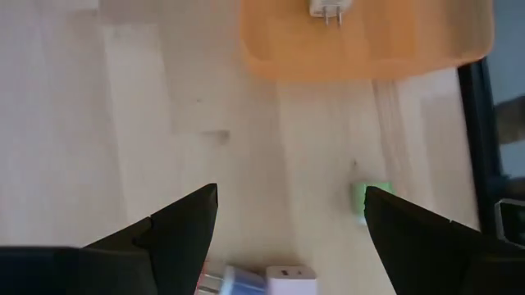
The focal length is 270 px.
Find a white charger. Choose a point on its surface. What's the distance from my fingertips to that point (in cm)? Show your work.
Where the fingertips would meet: pixel (289, 196), depth ~ 11.0 cm
White charger: pixel (290, 279), depth ~ 21.4 cm
Ahead = object depth - fingertip depth = 21.4 - 11.0 = 10.4 cm
Right of the fingertips ~ 1.1 cm
Down from the fingertips ~ 8.6 cm
Straight-line distance = sqrt(ahead**2 + right**2 + down**2) = sqrt(10.4**2 + 1.1**2 + 8.6**2) = 13.5 cm
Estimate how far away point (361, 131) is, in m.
0.254
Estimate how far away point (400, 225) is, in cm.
8.0
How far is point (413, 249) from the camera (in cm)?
7.5
